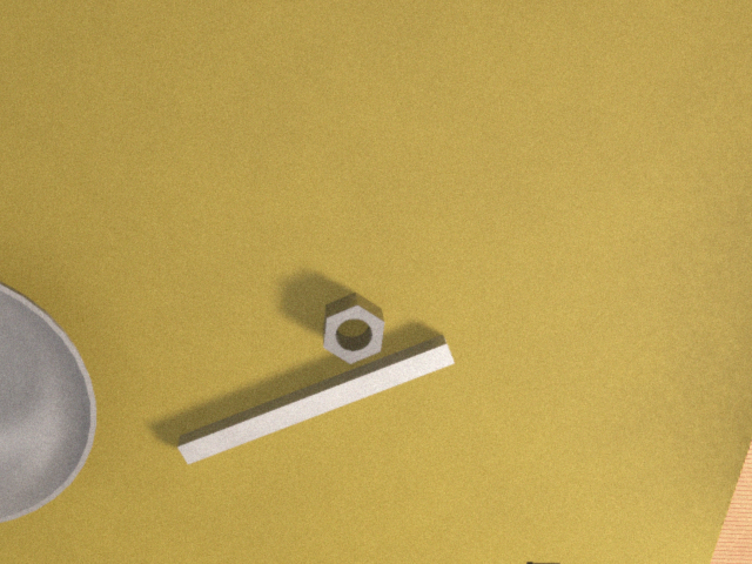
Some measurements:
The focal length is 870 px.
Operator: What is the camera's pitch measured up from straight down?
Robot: About 25°
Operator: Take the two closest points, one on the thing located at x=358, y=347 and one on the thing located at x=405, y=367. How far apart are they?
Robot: About 1.3 cm
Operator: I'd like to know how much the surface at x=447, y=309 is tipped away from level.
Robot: About 0°
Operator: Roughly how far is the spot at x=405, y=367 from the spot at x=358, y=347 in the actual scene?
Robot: About 3.1 cm
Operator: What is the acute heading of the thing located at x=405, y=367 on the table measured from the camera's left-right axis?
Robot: About 21°
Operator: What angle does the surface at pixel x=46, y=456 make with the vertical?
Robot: About 42°
